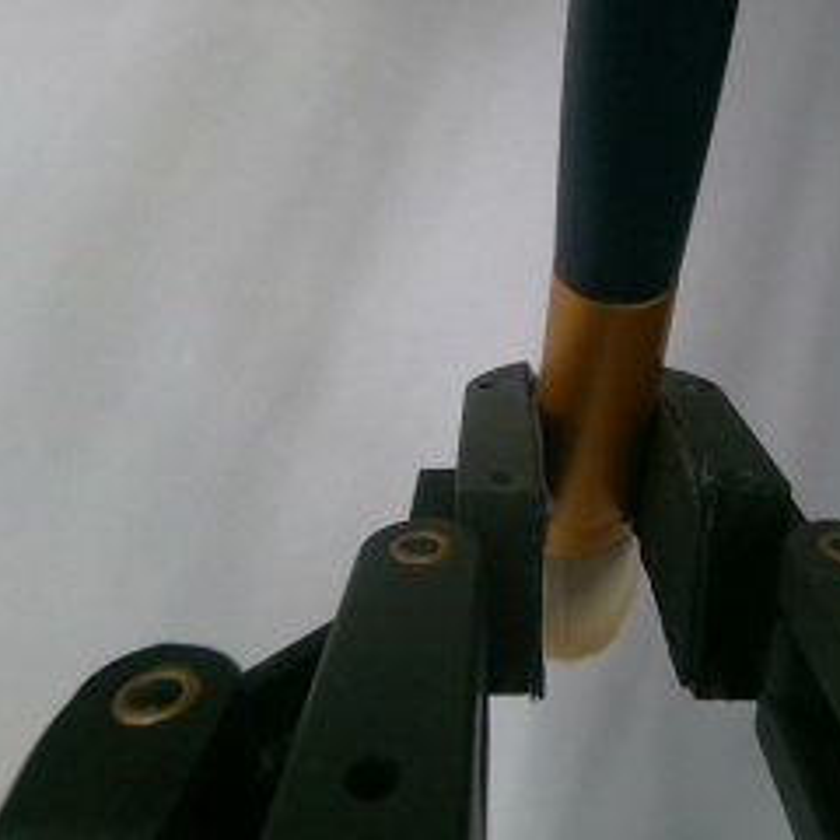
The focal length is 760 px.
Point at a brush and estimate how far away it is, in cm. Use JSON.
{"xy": [649, 43], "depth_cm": 6.1}
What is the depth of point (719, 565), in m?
0.080
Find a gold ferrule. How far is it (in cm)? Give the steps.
Position in the image: (607, 337)
Endpoints: (545, 416), (646, 428)
Size in the image = sqrt((646 - 545)^2 + (428 - 416)^2) = 102 px
True size: about 1.2 cm
Distance = focal length * true size / size in the image = 760 * 1.2 / 102 = 8.9 cm
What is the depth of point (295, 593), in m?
0.171
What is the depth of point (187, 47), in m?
0.212
